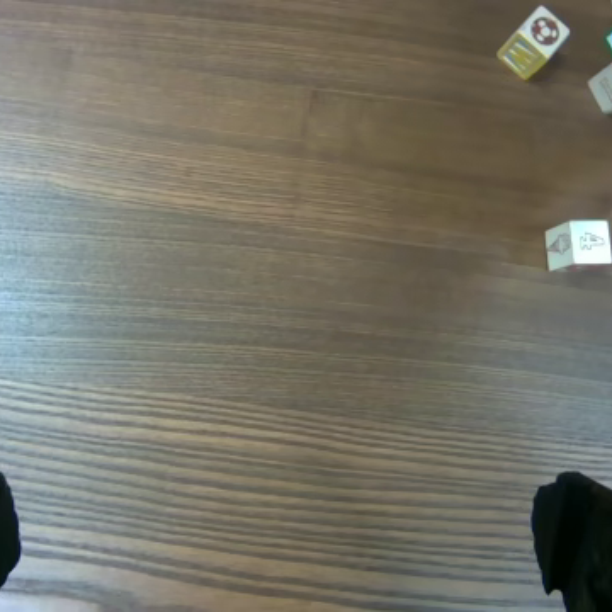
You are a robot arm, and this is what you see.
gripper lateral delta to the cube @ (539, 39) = 178 mm right
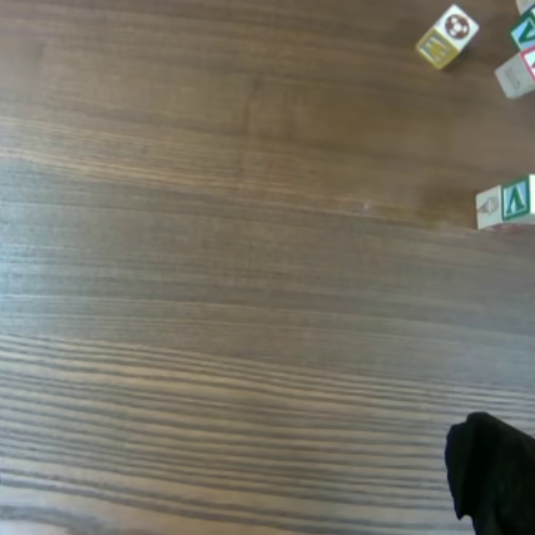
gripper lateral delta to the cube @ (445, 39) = 172 mm right
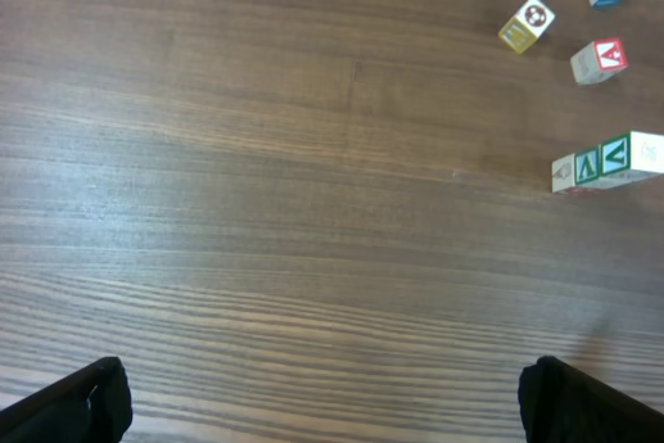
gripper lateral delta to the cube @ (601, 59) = 251 mm right
